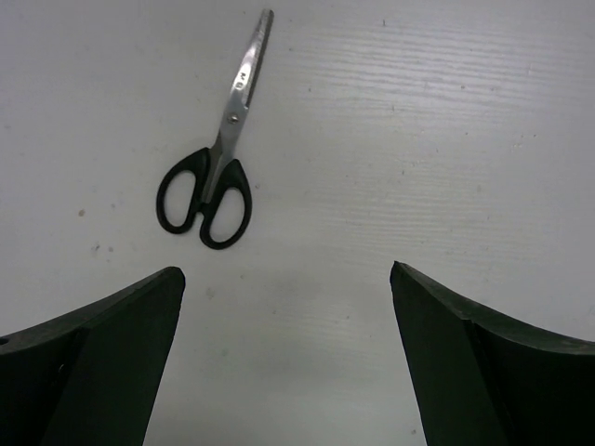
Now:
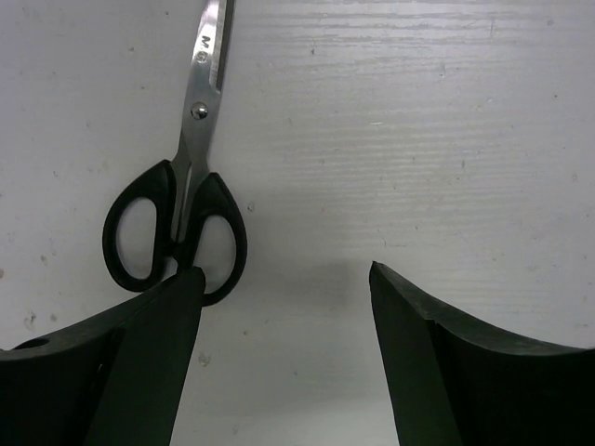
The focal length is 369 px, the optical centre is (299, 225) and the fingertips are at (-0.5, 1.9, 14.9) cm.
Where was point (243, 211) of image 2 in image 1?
[253, 188]
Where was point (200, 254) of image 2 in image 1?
[219, 213]
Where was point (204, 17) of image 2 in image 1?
[244, 58]
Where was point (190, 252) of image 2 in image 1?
[212, 210]
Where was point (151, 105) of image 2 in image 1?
[203, 112]
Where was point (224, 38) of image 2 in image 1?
[255, 75]
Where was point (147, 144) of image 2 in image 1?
[196, 136]
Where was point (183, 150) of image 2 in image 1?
[219, 142]
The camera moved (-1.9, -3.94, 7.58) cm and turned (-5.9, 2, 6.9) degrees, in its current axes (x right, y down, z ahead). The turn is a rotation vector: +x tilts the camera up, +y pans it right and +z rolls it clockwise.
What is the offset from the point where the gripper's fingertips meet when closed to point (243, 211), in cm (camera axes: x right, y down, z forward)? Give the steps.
In image 1: (253, 188)
Lens distortion: small
With the camera's turn undone = (253, 188) rotated by (5.9, -2, -6.9) degrees = (233, 156)
Parallax in y = 156 - 211 = -55 px
Pixels from centre = 156 - 225 = -69 px
Depth = (focal length * move down - pixels from centre * move ahead) / parallax = (369 * (-3.94) - (-69) * 7.58) / (-55) = (-1453.86 - (-523.02)) / (-55) = -930.84 / (-55) = 16.9 cm
Right of the camera = (x - centre x) * depth / focal length = (243 - 299) * 16.9 / 369 = -2.6 cm
Down from the camera = (y - centre y) * depth / focal length = (211 - 225) * 16.9 / 369 = -0.6 cm
From the fingertips = (right, down, depth) - fingertips = (-2.6, -0.6, 16.9) - (-0.5, 1.9, 14.9) = (-2.1, -2.5, 2.0) cm
Between the fingers? no
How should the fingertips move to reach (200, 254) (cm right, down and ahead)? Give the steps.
In image 1: (219, 213)
Lens distortion: small
With the camera's turn undone = (219, 213) rotated by (5.9, -2, -6.9) degrees = (202, 185)
Parallax in y = 185 - 254 = -69 px
Pixels from centre = 185 - 225 = -40 px
Depth = (focal length * move down - pixels from centre * move ahead) / parallax = (369 * (-3.94) - (-40) * 7.58) / (-69) = (-1453.86 - (-303.2)) / (-69) = -1150.66 / (-69) = 16.7 cm
Right of the camera = (x - centre x) * depth / focal length = (200 - 299) * 16.7 / 369 = -4.5 cm
Down from the camera = (y - centre y) * depth / focal length = (254 - 225) * 16.7 / 369 = 1.3 cm
From the fingertips = (right, down, depth) - fingertips = (-4.5, 1.3, 16.7) - (-0.5, 1.9, 14.9) = (-4.0, -0.6, 1.8) cm
Between the fingers? no
